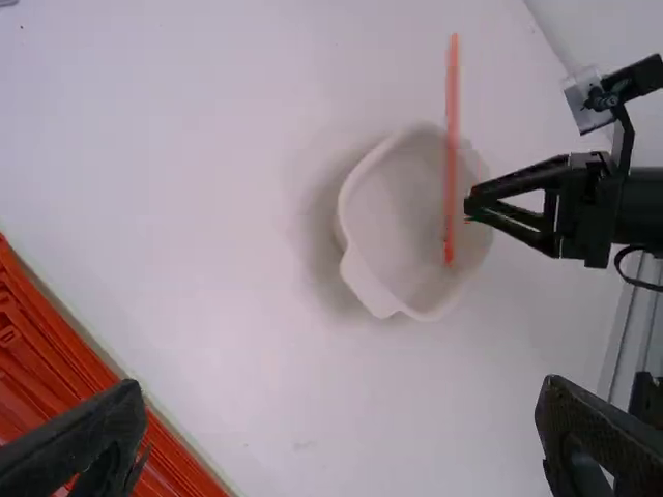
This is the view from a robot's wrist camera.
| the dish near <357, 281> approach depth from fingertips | 18.9 centimeters |
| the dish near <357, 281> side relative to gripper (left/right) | right |
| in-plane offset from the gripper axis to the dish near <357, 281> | 1.2 centimeters to the right, 7.8 centimeters down |
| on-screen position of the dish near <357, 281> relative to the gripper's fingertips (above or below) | above |
